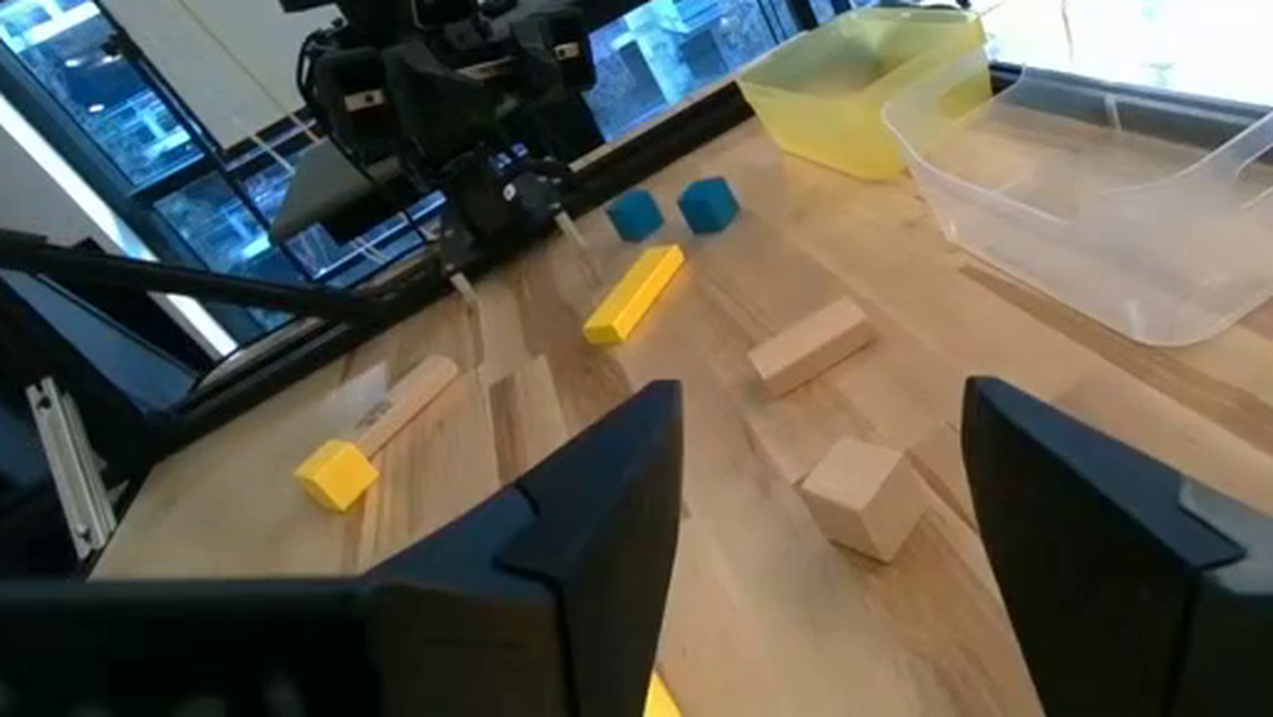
Quick check: the plain wooden cube at column 859, row 485 wider than 9cm?
=> no
Say the depth of the plain wooden cube at column 859, row 485.
=> ~29.2cm
please estimate depth for the yellow bin at column 822, row 60
=> ~72.1cm
Estimate how far the plain wooden cube at column 859, row 485 lies from the yellow bin at column 822, row 60 in the physical scene.
=> ~50.6cm
